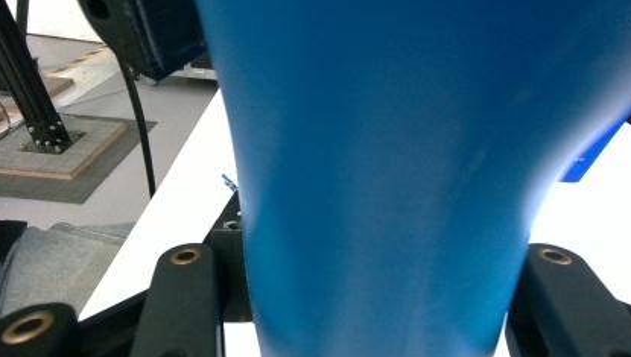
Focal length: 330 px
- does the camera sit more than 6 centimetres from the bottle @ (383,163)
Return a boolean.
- False
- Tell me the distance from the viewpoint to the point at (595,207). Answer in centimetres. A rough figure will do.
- It's about 29 centimetres away.
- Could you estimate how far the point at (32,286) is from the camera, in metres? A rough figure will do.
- It's about 0.30 metres away.
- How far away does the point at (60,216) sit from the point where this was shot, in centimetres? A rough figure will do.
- Maybe 112 centimetres.
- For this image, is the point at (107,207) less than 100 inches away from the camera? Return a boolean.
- True
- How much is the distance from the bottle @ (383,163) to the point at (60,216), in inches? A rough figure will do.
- Roughly 55 inches in a straight line.
